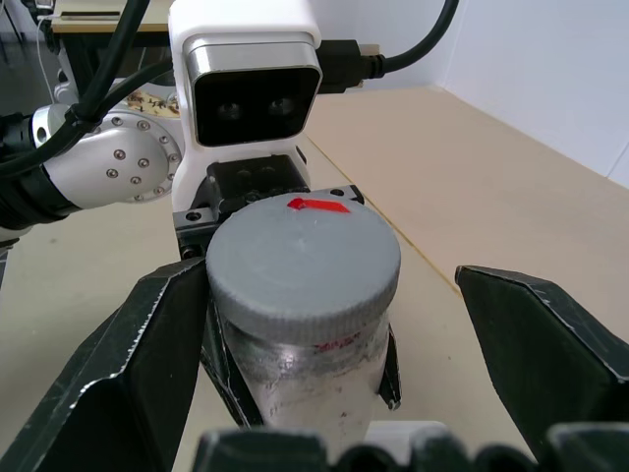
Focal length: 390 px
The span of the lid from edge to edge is 4cm.
